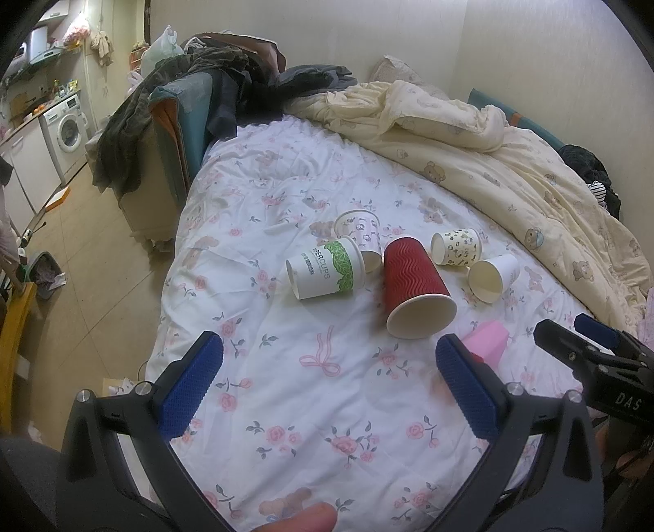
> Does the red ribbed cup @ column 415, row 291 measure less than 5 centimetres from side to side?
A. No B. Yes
A
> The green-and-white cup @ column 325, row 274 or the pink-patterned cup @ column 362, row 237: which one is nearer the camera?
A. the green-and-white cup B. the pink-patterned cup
A
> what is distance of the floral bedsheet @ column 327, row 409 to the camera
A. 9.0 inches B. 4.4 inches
A
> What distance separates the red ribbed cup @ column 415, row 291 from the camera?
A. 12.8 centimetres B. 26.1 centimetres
B
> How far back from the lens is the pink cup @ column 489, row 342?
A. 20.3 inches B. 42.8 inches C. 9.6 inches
C
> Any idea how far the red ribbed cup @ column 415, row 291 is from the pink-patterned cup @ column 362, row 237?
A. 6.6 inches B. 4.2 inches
B
